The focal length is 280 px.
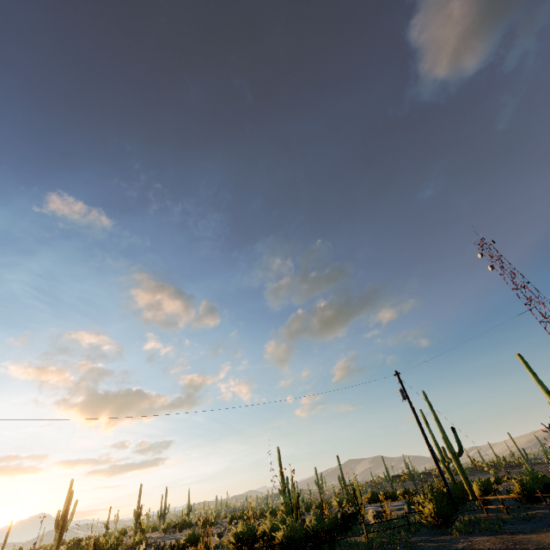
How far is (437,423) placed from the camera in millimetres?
26453

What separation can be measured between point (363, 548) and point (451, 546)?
3.55 meters

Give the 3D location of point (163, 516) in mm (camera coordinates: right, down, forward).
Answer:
(-30377, 65797, 75062)

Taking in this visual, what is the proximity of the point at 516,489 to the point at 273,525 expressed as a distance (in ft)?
51.8

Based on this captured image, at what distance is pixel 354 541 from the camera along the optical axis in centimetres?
1442

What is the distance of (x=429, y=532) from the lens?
14586 millimetres

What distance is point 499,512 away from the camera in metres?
16.8

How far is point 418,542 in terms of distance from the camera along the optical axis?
40.9 ft

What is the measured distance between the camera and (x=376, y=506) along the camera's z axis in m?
38.9

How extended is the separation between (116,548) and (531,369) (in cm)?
3889

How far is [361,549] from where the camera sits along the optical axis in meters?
12.1

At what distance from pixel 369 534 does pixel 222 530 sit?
98.3ft

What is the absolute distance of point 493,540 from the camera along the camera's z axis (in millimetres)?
10508

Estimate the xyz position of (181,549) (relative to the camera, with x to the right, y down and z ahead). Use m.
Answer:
(-6.86, 20.19, 20.22)

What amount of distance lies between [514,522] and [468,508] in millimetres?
7078

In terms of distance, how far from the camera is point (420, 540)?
1280cm

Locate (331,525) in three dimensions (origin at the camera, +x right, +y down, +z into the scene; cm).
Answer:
(291, 1296, 1423)

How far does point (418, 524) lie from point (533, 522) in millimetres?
5708
